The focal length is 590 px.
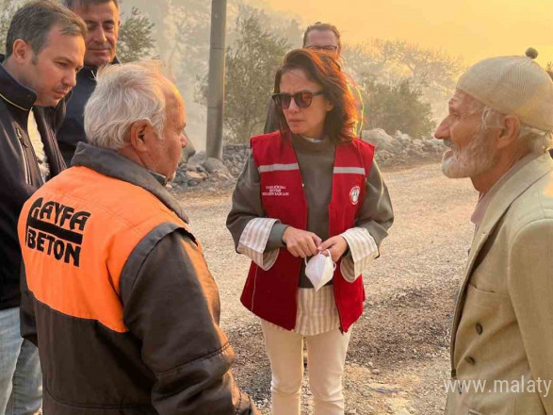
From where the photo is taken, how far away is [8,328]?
262cm

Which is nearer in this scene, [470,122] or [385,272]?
[470,122]

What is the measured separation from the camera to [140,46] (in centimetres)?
1653

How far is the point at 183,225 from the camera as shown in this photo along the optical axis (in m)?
1.74

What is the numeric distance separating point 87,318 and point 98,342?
0.08 meters

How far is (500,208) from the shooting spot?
6.06 feet

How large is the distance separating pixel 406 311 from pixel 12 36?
13.8 ft

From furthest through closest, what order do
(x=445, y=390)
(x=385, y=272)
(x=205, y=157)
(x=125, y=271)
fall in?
(x=205, y=157), (x=385, y=272), (x=445, y=390), (x=125, y=271)

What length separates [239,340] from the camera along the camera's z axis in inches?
191

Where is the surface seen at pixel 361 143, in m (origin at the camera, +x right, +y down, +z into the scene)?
(0.46, -0.34, 3.21)

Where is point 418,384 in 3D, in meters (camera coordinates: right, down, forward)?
(1.03, 1.28, 4.32)

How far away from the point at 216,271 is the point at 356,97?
148 inches

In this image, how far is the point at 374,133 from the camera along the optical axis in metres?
16.6

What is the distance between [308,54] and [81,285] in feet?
6.07

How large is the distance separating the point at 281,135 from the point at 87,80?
1.27 metres

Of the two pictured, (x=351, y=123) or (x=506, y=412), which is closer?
(x=506, y=412)

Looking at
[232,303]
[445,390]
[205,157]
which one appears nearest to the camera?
[445,390]

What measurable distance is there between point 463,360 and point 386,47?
245 ft

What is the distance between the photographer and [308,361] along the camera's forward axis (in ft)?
10.4

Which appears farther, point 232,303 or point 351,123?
point 232,303

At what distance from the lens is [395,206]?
10.3 m

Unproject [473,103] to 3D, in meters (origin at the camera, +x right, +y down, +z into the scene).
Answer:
(0.66, -0.35, 1.99)

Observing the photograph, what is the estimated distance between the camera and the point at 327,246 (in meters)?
2.92
